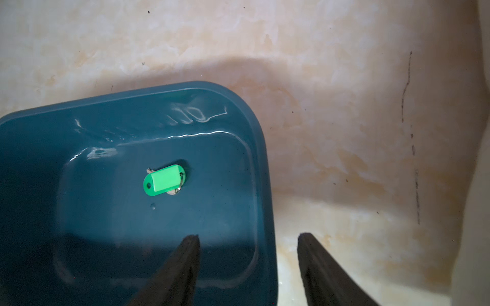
The distance between the lens and the storage box at (158,90) is 12.1cm.
To face the storage box at (158,90) head-on, the hand should translate 6.3cm left and 6.9cm up.
